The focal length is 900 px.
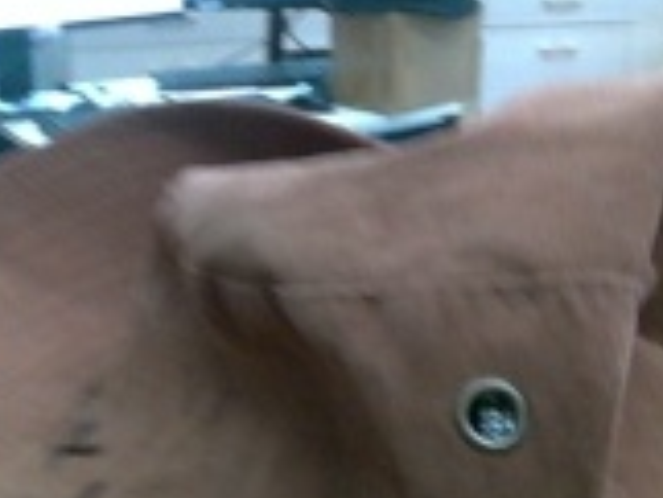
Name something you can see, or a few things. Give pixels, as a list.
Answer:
- metal eyelet (492, 409)

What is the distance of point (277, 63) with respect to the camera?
6.723 feet

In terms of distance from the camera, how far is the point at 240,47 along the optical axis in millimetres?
2628

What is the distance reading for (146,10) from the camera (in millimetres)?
1668

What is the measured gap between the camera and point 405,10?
156.5cm

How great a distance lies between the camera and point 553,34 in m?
3.071
